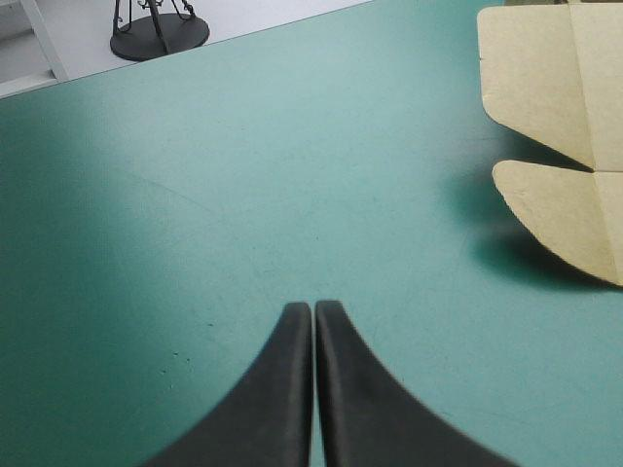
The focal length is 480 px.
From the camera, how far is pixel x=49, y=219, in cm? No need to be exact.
I'd say 43 cm.
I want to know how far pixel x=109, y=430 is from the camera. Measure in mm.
The depth is 300 mm.
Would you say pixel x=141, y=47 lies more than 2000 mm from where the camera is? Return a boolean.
true
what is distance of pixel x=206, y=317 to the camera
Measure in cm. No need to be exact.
It's 35 cm away.
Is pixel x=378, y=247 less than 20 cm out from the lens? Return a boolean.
false
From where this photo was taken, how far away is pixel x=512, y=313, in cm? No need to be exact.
It's about 34 cm away.
